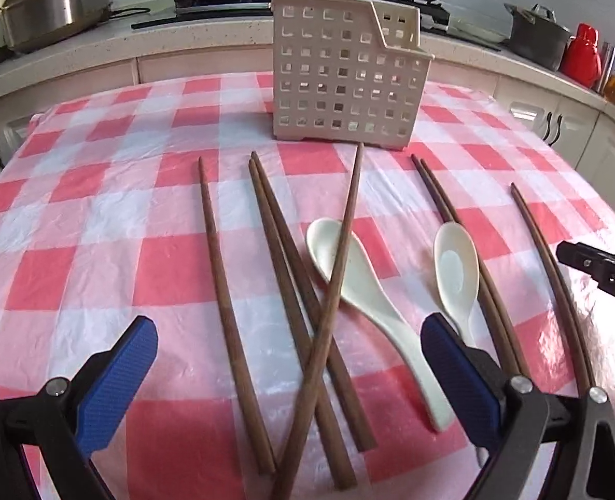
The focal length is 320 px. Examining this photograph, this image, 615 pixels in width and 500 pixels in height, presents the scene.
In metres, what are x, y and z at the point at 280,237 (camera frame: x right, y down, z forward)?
(-0.018, -0.009, 0.216)

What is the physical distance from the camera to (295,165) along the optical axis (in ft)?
0.91

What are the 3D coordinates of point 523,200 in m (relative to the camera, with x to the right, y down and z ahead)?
(0.224, -0.047, 0.273)

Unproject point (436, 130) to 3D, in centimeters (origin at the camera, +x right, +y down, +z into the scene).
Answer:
(16.8, -15.1, 36.8)

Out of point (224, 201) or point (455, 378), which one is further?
point (224, 201)

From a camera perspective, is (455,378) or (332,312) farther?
(332,312)

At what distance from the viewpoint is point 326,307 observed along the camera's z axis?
16.6 cm

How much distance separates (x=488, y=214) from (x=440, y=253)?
0.353ft

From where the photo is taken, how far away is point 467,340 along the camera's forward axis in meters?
0.17

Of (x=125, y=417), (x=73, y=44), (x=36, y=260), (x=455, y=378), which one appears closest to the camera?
(x=455, y=378)

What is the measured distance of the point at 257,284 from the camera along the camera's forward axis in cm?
19.0

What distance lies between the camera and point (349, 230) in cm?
20.3

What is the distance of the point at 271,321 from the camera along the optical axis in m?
0.17

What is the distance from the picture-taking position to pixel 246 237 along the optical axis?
0.21 m

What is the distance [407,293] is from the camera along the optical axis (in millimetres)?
194

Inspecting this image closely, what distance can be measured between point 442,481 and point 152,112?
455mm

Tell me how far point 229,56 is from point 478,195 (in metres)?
0.41

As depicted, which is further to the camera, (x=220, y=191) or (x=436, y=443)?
(x=220, y=191)

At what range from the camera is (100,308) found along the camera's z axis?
164 millimetres

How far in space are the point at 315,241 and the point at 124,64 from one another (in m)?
0.46

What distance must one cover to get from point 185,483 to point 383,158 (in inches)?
11.95

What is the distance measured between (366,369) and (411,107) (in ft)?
0.79

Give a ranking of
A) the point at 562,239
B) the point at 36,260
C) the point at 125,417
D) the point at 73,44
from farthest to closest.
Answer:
the point at 73,44
the point at 562,239
the point at 36,260
the point at 125,417
